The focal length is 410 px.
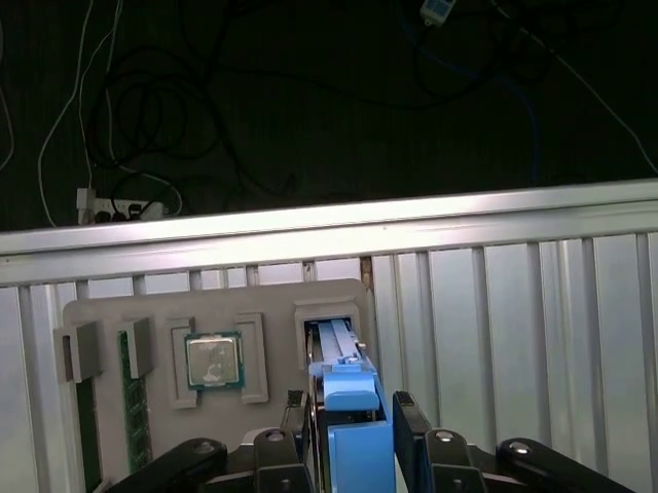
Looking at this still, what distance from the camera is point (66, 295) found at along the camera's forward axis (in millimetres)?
282

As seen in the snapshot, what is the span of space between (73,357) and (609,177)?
1344mm

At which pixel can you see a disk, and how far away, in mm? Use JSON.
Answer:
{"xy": [350, 386], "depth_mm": 136}

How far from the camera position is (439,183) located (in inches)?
44.66

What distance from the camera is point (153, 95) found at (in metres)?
1.11

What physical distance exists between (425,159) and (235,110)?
539 millimetres

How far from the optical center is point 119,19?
1.11 meters

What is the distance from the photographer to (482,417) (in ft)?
0.96

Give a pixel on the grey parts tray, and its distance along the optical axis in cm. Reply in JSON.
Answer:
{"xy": [278, 298], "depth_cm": 27.9}

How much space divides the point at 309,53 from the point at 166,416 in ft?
3.49

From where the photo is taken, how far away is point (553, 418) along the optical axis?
292 millimetres

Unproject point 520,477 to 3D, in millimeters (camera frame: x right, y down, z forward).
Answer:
(47, 56, 99)

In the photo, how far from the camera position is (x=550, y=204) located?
0.941 feet

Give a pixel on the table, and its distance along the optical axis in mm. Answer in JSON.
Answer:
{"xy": [514, 308], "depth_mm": 290}

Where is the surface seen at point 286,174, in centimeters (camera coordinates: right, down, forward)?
(-11.7, -21.4, 111.8)

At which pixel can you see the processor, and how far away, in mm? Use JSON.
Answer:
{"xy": [215, 361], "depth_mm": 266}

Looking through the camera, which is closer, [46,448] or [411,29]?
[46,448]

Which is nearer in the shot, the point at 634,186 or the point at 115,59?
the point at 634,186

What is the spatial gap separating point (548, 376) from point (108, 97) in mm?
1237

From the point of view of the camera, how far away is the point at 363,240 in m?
0.29
